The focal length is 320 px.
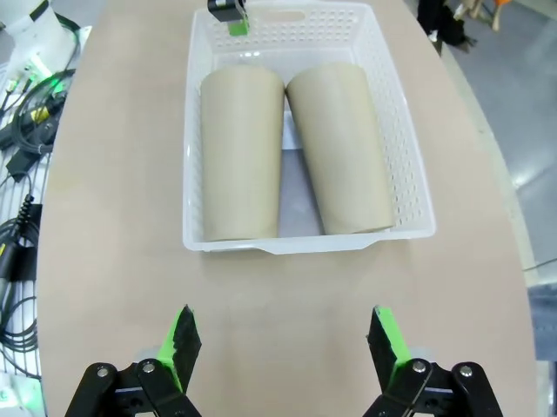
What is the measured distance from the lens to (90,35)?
16.35 inches

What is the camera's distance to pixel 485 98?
1545 millimetres

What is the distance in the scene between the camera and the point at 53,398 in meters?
0.24

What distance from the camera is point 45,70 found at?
509 millimetres

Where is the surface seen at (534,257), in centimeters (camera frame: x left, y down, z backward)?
(-130.6, 19.0, -123.5)

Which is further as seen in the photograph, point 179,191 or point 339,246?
point 179,191

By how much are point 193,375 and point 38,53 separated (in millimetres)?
699

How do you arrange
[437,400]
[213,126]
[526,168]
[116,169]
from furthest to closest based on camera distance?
[526,168]
[116,169]
[213,126]
[437,400]

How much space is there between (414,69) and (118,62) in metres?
0.44

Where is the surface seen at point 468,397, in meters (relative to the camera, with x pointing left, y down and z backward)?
(-0.055, 0.051, -0.070)

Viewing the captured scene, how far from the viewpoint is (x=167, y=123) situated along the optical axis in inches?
13.97

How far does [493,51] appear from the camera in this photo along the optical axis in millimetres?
1726

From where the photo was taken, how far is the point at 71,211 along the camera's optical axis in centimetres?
31.4

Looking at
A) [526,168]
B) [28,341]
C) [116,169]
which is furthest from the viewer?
[526,168]

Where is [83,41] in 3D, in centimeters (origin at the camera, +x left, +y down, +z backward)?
(47.6, -43.8, -57.9)

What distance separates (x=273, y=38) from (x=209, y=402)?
1.363 ft

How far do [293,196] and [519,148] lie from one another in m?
1.83

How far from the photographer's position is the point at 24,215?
41.8 centimetres

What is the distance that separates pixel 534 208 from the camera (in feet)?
4.34

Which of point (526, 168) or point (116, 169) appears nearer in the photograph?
point (116, 169)

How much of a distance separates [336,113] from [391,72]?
0.09m

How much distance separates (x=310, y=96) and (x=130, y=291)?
257 mm

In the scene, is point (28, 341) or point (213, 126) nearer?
point (213, 126)
